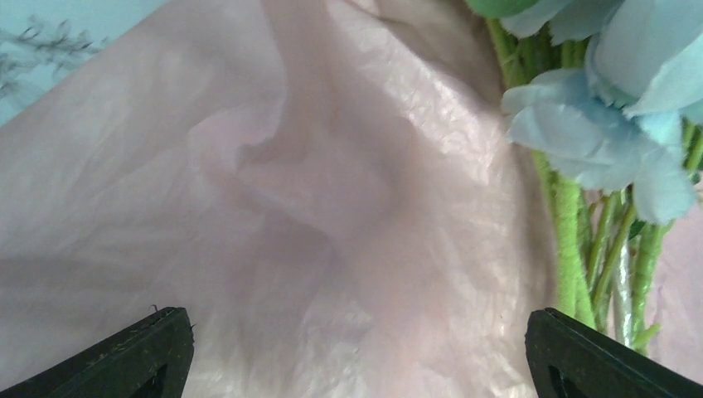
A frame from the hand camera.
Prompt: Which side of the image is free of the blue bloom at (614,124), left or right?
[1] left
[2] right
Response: 1

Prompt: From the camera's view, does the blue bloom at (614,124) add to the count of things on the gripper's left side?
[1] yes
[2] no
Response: 2

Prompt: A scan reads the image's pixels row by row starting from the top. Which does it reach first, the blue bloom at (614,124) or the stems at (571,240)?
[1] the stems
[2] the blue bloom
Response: 2

